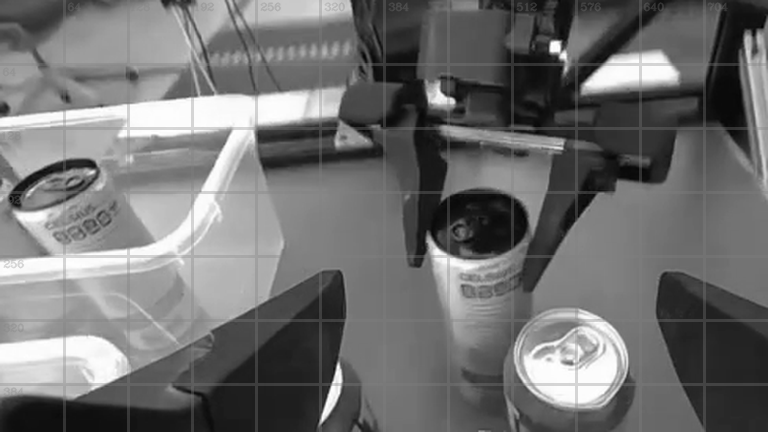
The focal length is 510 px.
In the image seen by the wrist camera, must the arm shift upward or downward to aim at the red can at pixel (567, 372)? down
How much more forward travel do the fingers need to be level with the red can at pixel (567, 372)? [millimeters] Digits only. 100
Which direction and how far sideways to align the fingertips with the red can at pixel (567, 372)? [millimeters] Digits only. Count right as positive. 41
